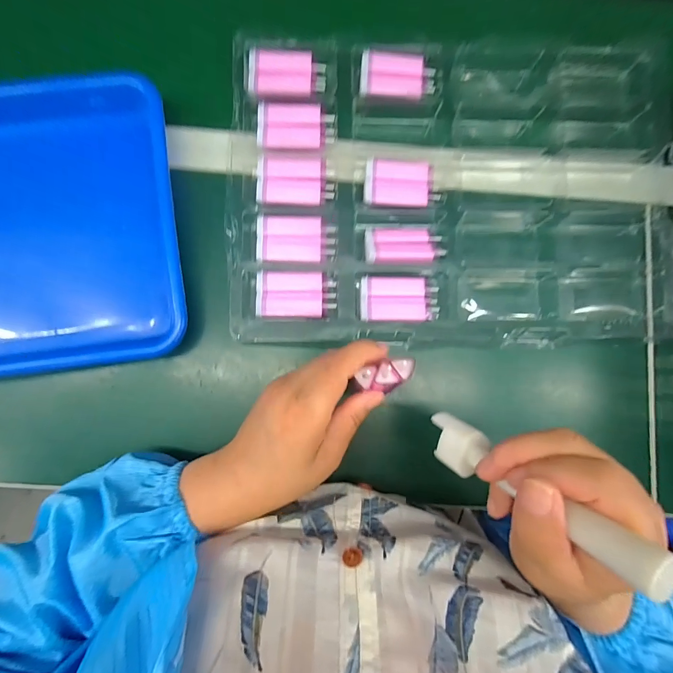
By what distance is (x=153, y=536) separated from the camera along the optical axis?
0.766 ft

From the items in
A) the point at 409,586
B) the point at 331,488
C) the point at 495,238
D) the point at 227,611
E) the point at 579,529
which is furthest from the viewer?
the point at 495,238

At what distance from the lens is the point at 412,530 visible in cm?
25.6

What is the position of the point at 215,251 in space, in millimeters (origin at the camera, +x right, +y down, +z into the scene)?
(-116, -81, 345)

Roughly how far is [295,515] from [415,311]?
0.19 meters

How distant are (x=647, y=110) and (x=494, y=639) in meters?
0.48

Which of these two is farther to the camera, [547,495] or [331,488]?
[331,488]

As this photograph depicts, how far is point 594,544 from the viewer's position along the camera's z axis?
0.15m

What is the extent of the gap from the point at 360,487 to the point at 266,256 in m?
0.21

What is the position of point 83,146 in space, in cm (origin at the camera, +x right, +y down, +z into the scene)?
(-26.4, -19.9, 37.7)

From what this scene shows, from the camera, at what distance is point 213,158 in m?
0.35

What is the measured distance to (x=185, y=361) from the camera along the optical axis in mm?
332

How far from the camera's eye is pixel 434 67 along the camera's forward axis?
346 mm

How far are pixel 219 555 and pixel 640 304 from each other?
0.42 meters

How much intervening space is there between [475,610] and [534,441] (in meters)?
0.09

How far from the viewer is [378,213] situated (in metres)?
0.35

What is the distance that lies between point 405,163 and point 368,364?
0.21m

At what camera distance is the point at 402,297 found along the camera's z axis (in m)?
0.33

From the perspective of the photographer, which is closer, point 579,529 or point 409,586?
point 579,529

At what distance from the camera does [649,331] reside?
35.0 cm

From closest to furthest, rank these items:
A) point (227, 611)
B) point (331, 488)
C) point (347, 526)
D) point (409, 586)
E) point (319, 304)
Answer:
point (227, 611)
point (409, 586)
point (347, 526)
point (331, 488)
point (319, 304)

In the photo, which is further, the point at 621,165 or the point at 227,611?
the point at 621,165

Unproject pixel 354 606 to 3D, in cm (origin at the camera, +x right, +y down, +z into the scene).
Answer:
(1.0, 15.2, 20.3)
